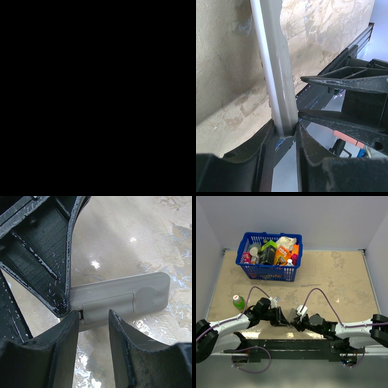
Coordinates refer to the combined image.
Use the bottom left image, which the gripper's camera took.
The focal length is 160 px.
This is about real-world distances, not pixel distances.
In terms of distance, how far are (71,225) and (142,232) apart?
16.5 cm

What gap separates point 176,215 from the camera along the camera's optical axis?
249 millimetres

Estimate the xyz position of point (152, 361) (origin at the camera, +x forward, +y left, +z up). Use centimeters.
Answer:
(4.5, -1.6, -2.0)

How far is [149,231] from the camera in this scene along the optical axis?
24.6 cm

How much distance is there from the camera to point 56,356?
0.06 metres

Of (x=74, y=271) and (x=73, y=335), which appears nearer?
(x=73, y=335)

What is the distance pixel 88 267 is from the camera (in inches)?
9.42

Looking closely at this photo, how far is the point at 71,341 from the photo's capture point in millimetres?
98

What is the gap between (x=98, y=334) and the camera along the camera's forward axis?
0.673 ft

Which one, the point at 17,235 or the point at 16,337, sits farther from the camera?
the point at 16,337

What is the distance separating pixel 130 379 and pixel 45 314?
0.18 metres

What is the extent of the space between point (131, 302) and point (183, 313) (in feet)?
0.27

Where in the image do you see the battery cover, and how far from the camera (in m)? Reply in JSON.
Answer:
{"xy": [107, 306], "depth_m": 0.157}

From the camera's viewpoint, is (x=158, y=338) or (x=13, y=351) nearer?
(x=13, y=351)

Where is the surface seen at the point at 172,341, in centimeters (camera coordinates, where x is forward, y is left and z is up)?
(19.1, -9.3, -6.1)

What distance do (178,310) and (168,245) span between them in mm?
98

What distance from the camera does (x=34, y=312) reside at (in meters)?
0.23

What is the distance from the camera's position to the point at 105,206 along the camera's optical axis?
0.27 metres
